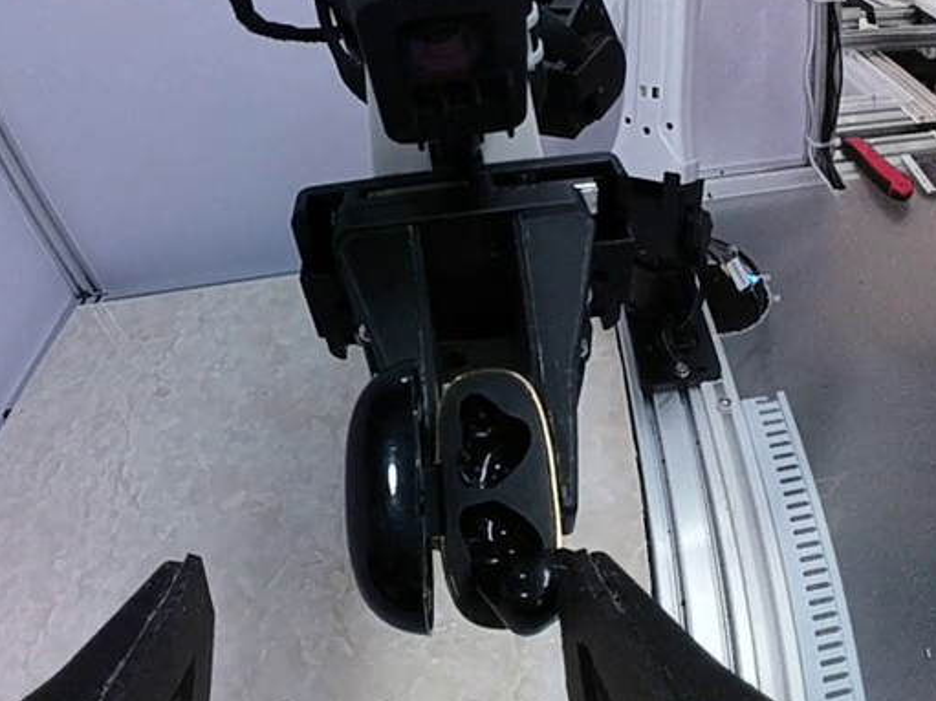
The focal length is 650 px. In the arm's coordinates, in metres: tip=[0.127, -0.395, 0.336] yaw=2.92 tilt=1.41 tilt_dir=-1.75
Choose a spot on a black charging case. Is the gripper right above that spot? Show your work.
Black charging case: pixel (493, 498)
Spot straight below the gripper: (404, 619)
Offset right in the picture ≈ 0.018 m
Offset up in the picture ≈ 0.024 m
Picture right, in the arm's axes = (cos(yaw), sin(yaw)) = (cos(2.92), sin(2.92)) = (-0.976, 0.220)
Picture up, in the arm's axes = (-sin(yaw), cos(yaw)) = (-0.220, -0.976)
Move = offset right * picture right + offset up * picture up = 0.018 * (-0.976, 0.220) + 0.024 * (-0.220, -0.976) = (-0.023, -0.019) m
New position = tip + move = (0.127, -0.395) + (-0.023, -0.019) = (0.104, -0.414) m
Distance to move = sqrt((-0.023)^2 + (-0.019)^2) = 0.030 m
Lined up (within 0.02 m)? 0.030 >= 0.02, so no
